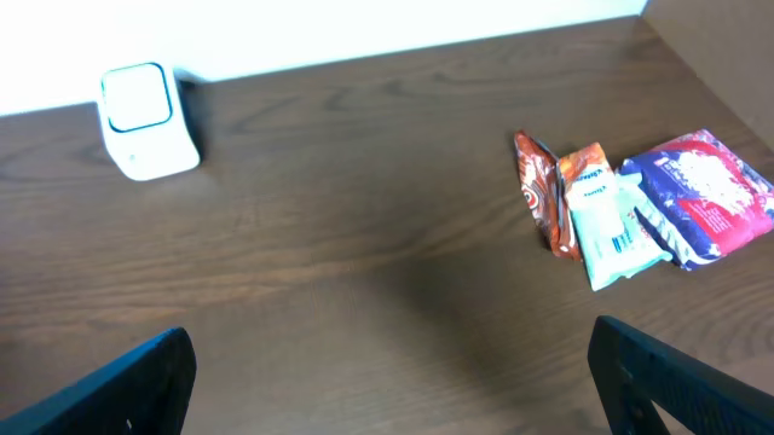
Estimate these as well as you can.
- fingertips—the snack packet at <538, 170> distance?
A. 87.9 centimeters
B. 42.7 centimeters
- B
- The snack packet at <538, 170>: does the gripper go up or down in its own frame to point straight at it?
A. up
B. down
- B
